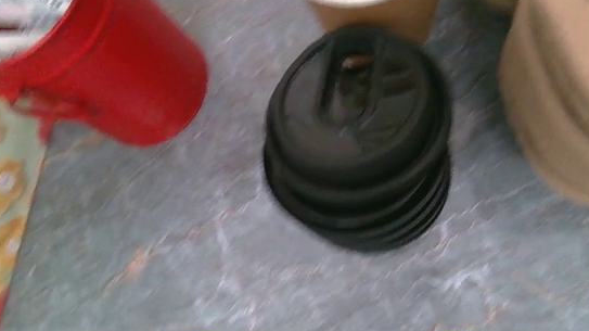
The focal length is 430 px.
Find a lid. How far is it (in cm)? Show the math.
Pixel: (355, 109)
Endpoints: (314, 179), (396, 37)
Span in pixels = √((396 − 314)² + (179 − 37)²) = 164 px
True span ≈ 7.5 cm
Distance from the camera = focal length × true span / span in pixels = 430 × 7.5 / 164 = 19.7 cm
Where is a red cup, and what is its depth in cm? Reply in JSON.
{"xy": [116, 68], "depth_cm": 21.8}
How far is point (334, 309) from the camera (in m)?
0.247
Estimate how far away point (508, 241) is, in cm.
23.6
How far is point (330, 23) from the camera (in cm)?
22.6
